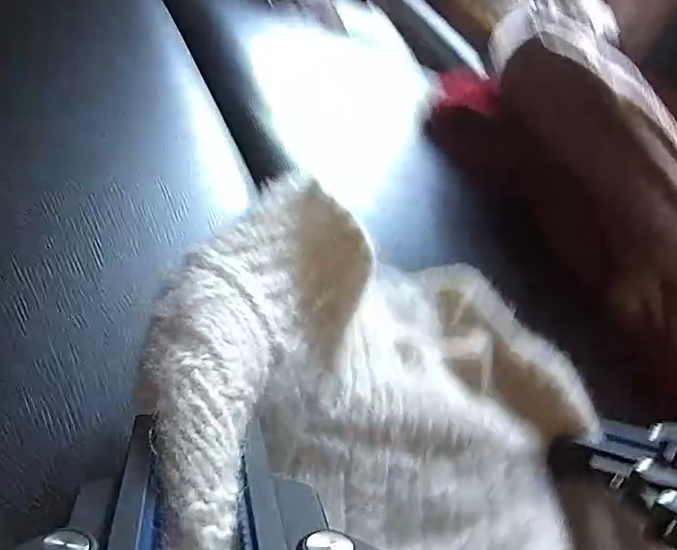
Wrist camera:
The point at [404, 37] — depth? Measure in centimeters. Return JSON. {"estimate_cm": 107.0}
Which one is less deep in the scene, the point at [87, 401] or the point at [466, 310]? Return JSON. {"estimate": "point at [87, 401]"}
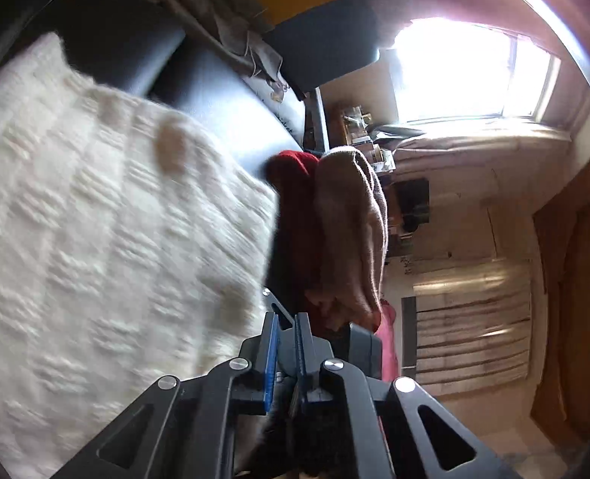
The point at [316, 117] — depth? Measure in centimeters. Return JSON. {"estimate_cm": 89.1}
Which one is less deep in the scene, the point at [484, 215] or the point at [406, 154]? Return JSON. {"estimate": "point at [406, 154]"}
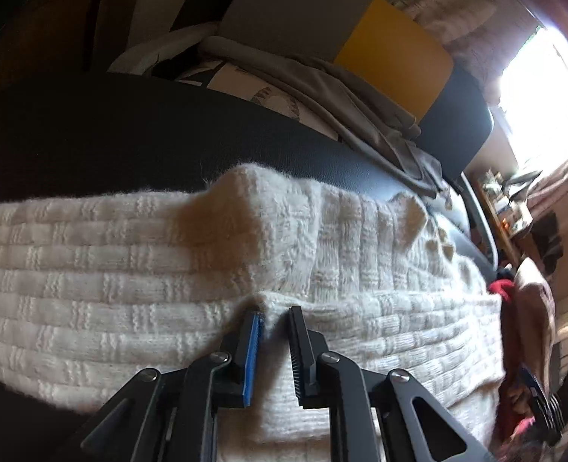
The point at [228, 250] — depth? Measure in centimeters. Return JSON. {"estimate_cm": 12.7}
Which one is less deep in the scene, the point at [387, 251] or the point at [428, 84]? Return JSON. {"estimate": "point at [387, 251]"}
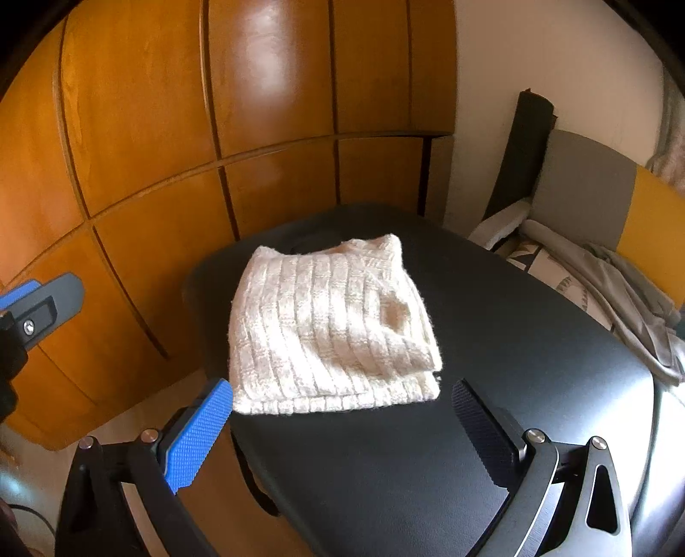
The point at [537, 418] — depth? Measure in centimeters. Return JSON. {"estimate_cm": 26.0}
Which one is less deep in the scene, the point at [544, 259] or the point at [383, 397]? Return JSON. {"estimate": "point at [383, 397]"}
